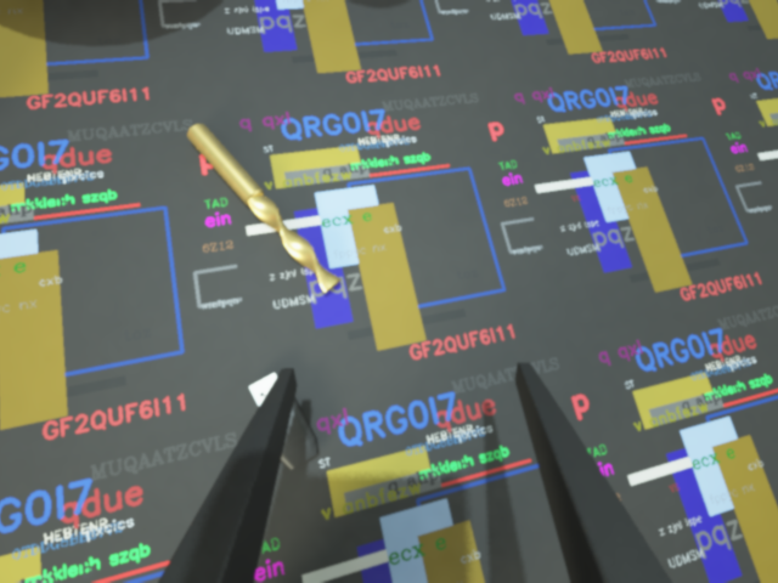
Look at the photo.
tool tip to the spot at pixel (705, 247) along axis:
11.1 cm
the drill bit seen at (258, 202) left-right relation to gripper:
Left
lateral correction for the plug seen at (298, 429):
Left
